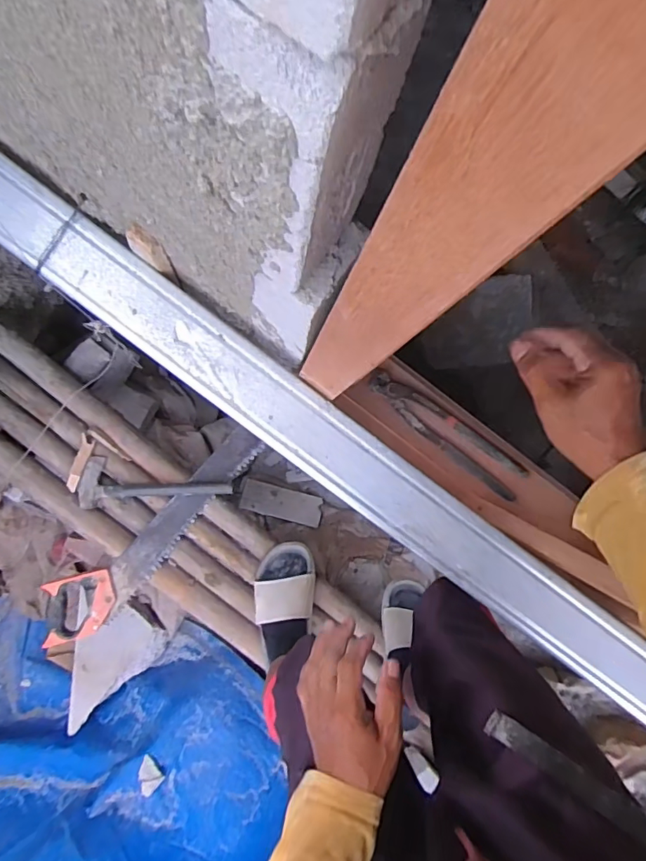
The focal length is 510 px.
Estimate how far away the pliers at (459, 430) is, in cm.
60.4
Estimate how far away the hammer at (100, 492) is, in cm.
93.5
